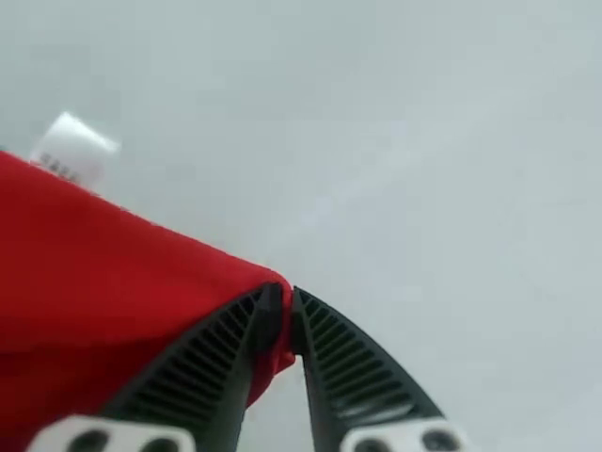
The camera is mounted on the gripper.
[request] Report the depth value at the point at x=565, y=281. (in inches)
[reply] 22.3 in
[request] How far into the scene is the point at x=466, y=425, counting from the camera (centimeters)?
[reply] 57.6 cm
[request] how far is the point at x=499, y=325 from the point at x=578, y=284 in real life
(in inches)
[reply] 4.5 in
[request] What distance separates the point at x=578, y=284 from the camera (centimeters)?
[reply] 56.2 cm
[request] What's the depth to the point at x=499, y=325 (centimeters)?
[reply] 58.3 cm
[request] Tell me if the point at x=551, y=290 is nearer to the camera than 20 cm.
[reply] nope
